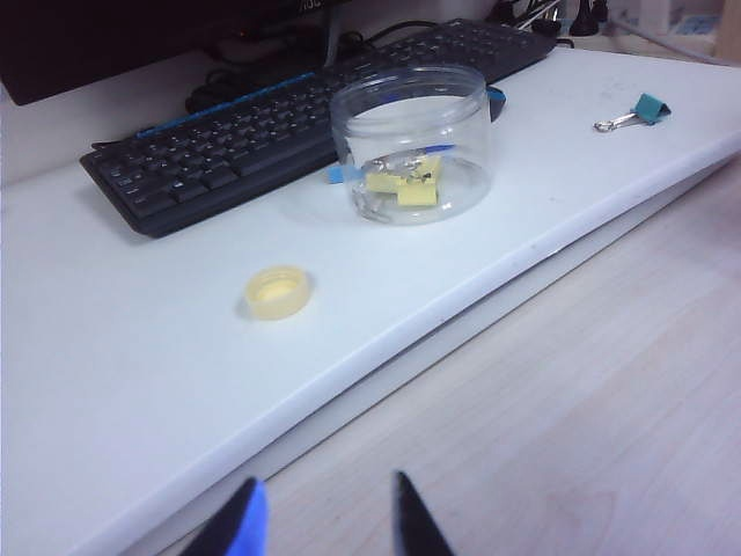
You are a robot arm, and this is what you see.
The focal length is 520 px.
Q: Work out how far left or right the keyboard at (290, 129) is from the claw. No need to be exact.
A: Left: 7 cm.
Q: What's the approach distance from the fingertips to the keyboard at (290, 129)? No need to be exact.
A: 37 cm.
